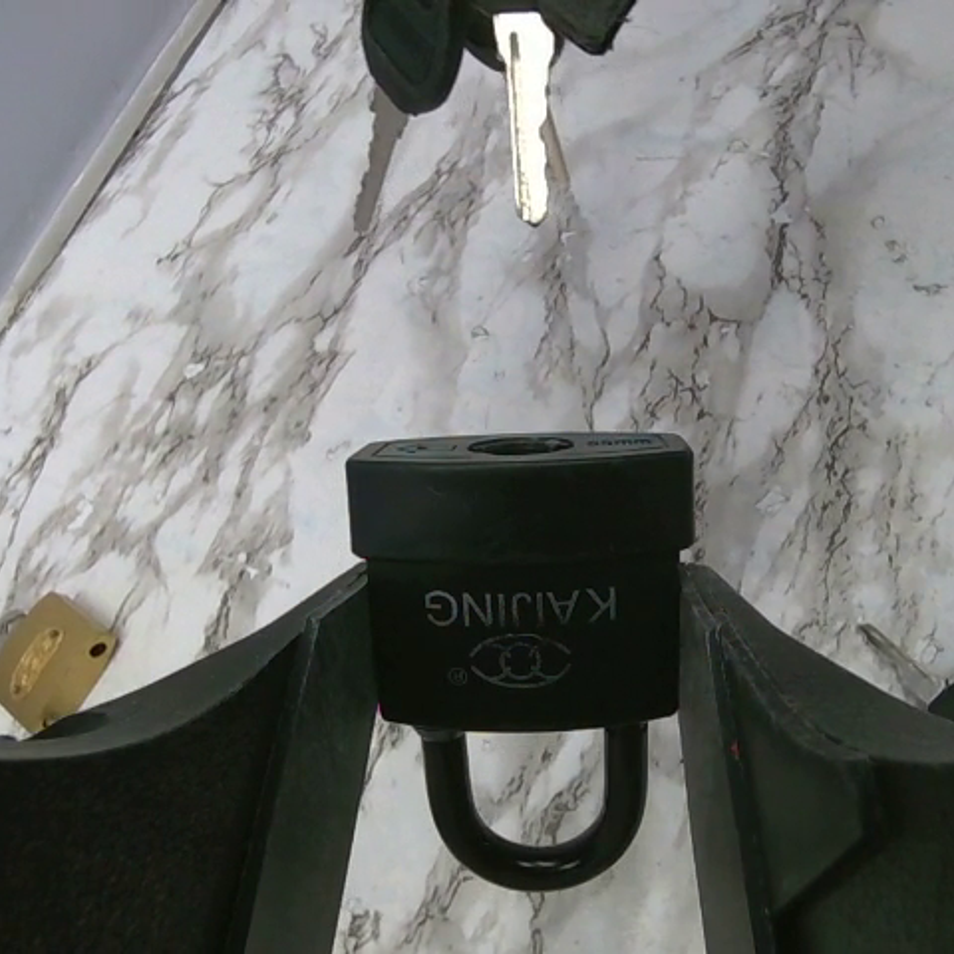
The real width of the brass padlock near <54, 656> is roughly 4.7 cm.
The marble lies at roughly 29.7 cm from the camera.
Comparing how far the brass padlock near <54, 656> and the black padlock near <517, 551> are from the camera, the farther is the brass padlock.
